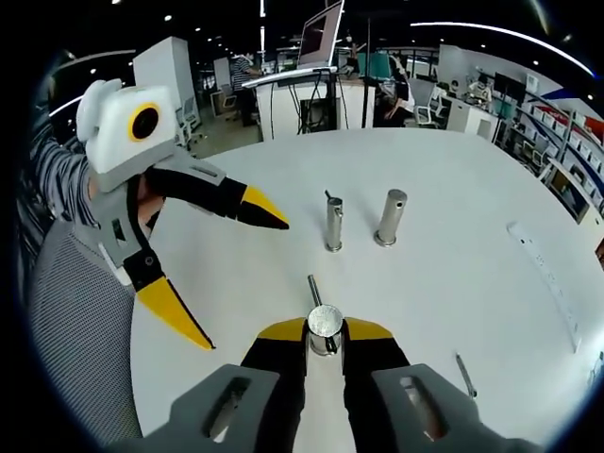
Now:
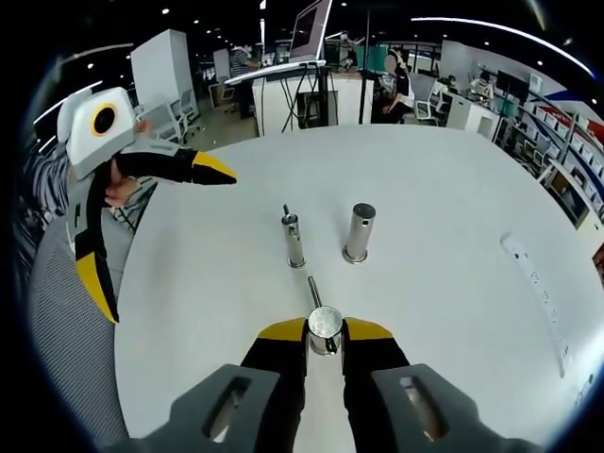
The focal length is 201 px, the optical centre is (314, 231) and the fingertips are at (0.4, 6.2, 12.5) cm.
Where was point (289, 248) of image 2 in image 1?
[327, 232]
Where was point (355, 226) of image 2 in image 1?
[387, 210]
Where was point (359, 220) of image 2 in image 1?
[393, 203]
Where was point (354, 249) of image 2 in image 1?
[385, 233]
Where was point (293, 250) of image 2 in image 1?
[331, 234]
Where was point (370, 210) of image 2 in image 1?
[402, 195]
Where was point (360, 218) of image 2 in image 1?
[394, 201]
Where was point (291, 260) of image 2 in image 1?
[328, 243]
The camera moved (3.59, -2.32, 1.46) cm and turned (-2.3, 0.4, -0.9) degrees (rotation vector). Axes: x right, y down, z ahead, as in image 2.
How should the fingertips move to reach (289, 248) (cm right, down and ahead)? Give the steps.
Match in image 1: (327, 232)
Lens distortion: small
With the camera's turn undone = (327, 232) rotated by (2.3, -0.4, 0.9) degrees = (326, 224)
Parallax in x = 326 - 289 = 37 px
Pixels from centre = 326 - 314 = 12 px
Depth = (focal length * move right - pixels from centre * move ahead) / parallax = (201 * 3.59 - 12 * 1.46) / 37 = (721.59 - 17.52) / 37 = 704.07 / 37 = 19.0 cm
Right of the camera = (x - centre x) * depth / focal length = (289 - 314) * 19.0 / 201 = -2.4 cm
Down from the camera = (y - centre y) * depth / focal length = (248 - 231) * 19.0 / 201 = 1.6 cm
Offset = (right, down, depth) - fingertips = (-2.4, 1.6, 19.0) - (0.4, 6.2, 12.5) = (-2.8, -4.6, 6.5) cm
Between the fingers? no
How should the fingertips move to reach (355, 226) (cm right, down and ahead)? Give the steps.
Match in image 1: (387, 210)
Lens distortion: too large to triangulate
Depth by eye ≈ 17.1 cm
Right of the camera = (x - centre x) * depth / focal length = (355 - 314) * 17.1 / 201 = 3.5 cm
Down from the camera = (y - centre y) * depth / focal length = (226 - 231) * 17.1 / 201 = -0.4 cm
Offset = (right, down, depth) - fingertips = (3.5, -0.4, 17.1) - (0.4, 6.2, 12.5) = (3.1, -6.6, 4.6) cm
Between the fingers? no
